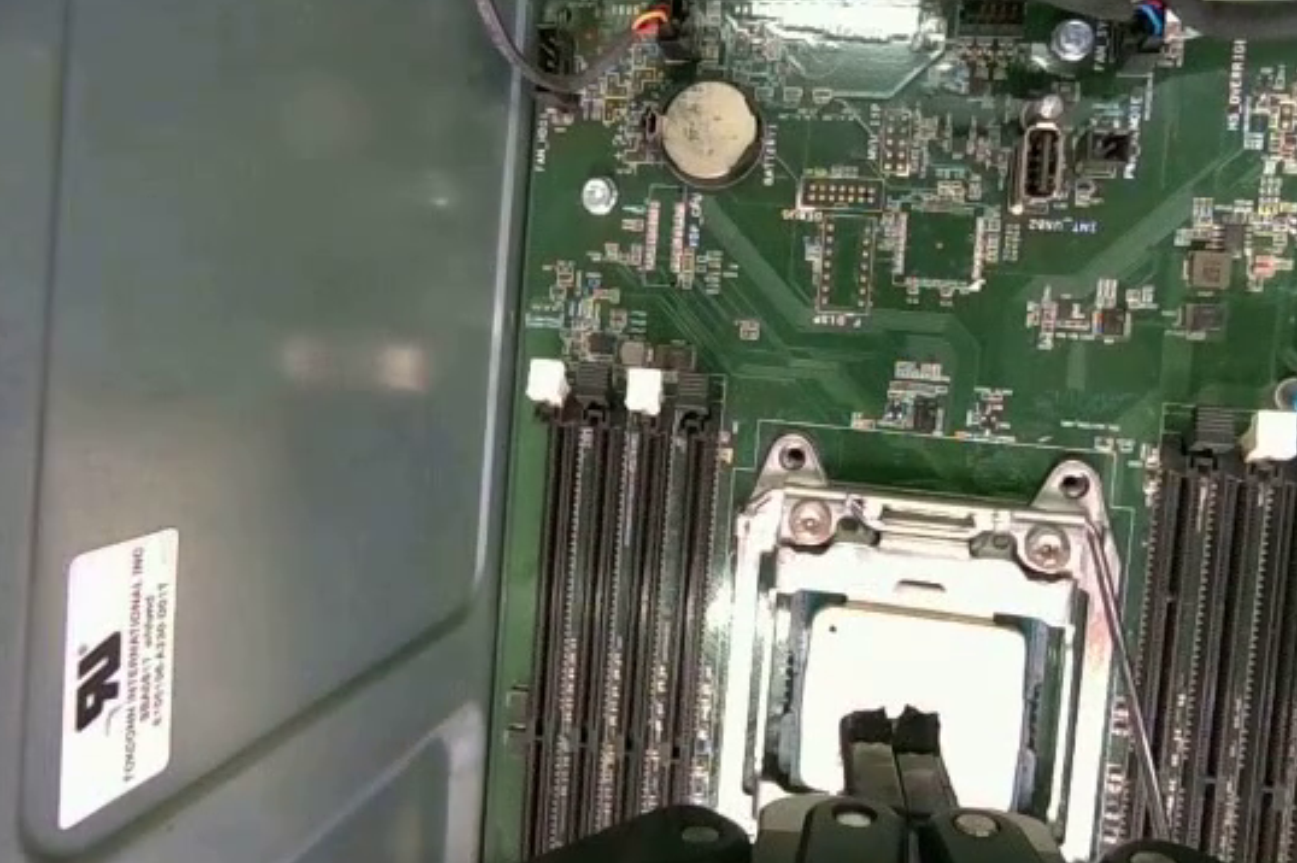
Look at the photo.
Prompt: Would a 1 centimetre slot accommodate the coin battery located at <705, 133> widthwise?
Response: No

Prompt: Tell me the distance from the viewpoint to the cpu cover located at <922, 668>. [centimeters]
Response: 18.7 centimetres

Prompt: distance the coin battery located at <705, 133> and the cpu cover located at <922, 668>
[centimeters]
Response: 11.5 centimetres

